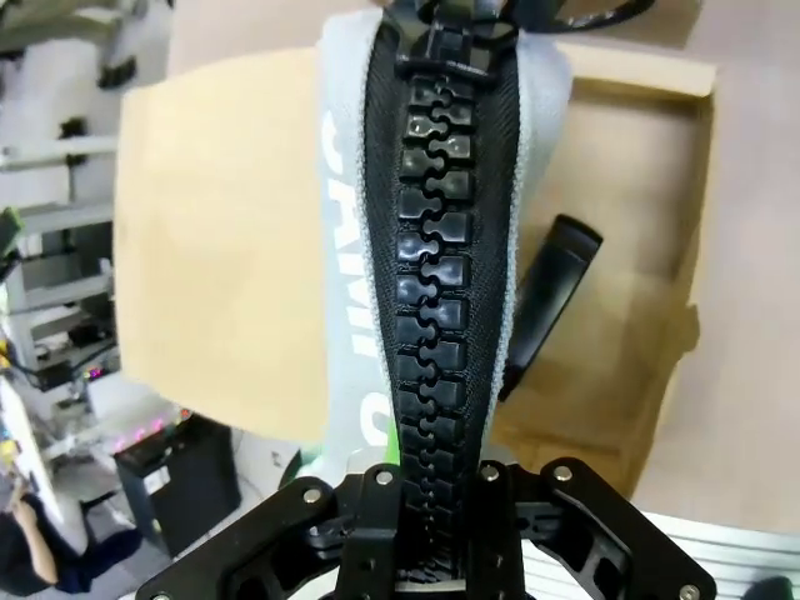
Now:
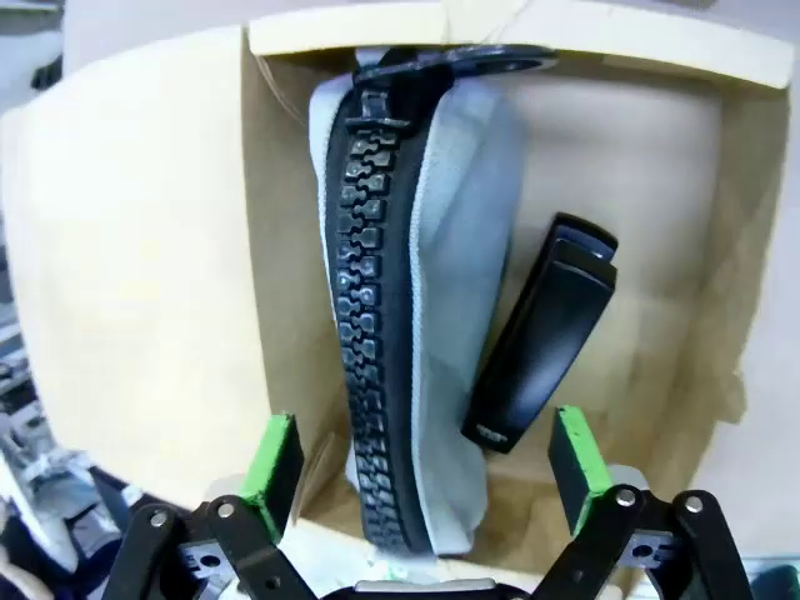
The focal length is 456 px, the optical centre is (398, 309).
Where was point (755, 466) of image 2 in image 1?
[735, 438]
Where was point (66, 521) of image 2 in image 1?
[82, 505]
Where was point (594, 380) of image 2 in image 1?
[591, 344]
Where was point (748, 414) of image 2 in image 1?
[724, 385]
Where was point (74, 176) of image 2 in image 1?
[192, 144]
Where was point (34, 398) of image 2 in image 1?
[69, 379]
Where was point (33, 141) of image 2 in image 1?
[152, 115]
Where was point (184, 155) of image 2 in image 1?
[293, 134]
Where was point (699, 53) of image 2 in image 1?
[648, 78]
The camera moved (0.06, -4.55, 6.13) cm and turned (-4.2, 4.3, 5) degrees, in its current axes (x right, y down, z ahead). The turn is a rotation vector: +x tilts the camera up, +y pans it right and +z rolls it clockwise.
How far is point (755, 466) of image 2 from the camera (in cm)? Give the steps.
In image 1: (735, 438)
Lens distortion: too large to triangulate
Depth ≈ 20.4 cm
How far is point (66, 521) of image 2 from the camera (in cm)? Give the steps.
In image 1: (82, 505)
Lens distortion: too large to triangulate
Depth ≈ 166.6 cm
